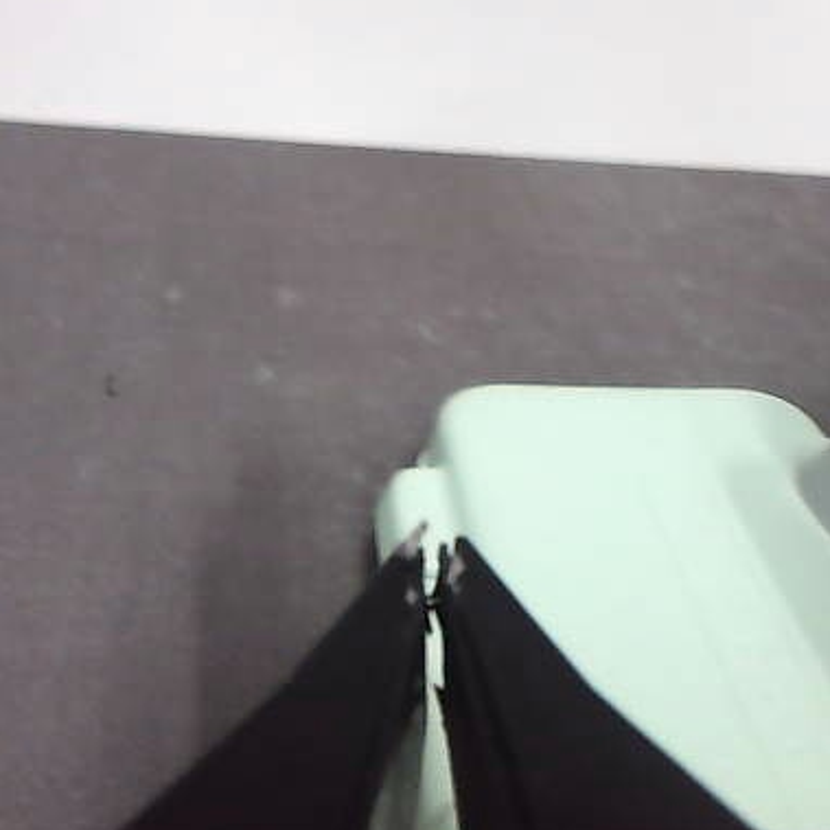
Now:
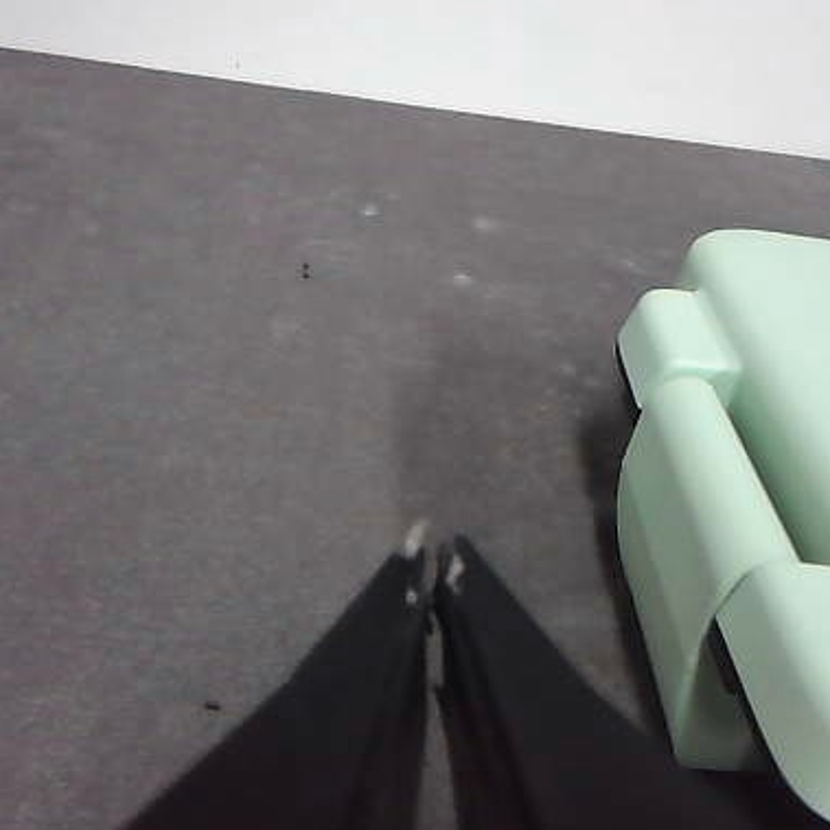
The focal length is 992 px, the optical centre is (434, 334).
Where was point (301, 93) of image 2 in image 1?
[105, 132]
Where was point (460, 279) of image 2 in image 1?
[262, 374]
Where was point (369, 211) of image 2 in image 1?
[174, 295]
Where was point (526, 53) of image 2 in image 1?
[329, 81]
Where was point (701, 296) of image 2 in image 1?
[440, 473]
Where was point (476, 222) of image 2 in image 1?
[280, 295]
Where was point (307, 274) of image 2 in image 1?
[112, 391]
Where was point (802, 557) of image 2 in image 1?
hidden
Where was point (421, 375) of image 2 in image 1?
[221, 505]
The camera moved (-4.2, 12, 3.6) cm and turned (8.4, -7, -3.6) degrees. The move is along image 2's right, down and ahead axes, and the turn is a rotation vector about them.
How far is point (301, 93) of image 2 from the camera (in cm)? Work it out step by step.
In image 1: (105, 132)
Lens distortion: small
Without the rotation = (105, 132) rotated by (-8.4, 7, 3.6) degrees = (248, 269)
Shift in y = 269 − 93 = 176 px
Pixels from centre = 269 − 334 = -65 px
Depth = (focal length × move down − pixels from centre × move ahead) ÷ shift = (992 × 12 − (-65) × 3.6) ÷ 176 = (11904 − (-234)) ÷ 176 = 12138 ÷ 176 = 69.0 cm
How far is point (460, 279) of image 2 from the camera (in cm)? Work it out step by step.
In image 1: (262, 374)
Lens distortion: small
Without the rotation = (262, 374) rotated by (-8.4, 7, 3.6) degrees = (376, 513)
Shift in y = 513 − 279 = 234 px
Pixels from centre = 513 − 334 = 179 px
Depth = (focal length × move down − pixels from centre × move ahead) ÷ shift = (992 × 12 − 179 × 3.6) ÷ 234 = (11904 − 644.4) ÷ 234 = 11259.6 ÷ 234 = 48.1 cm
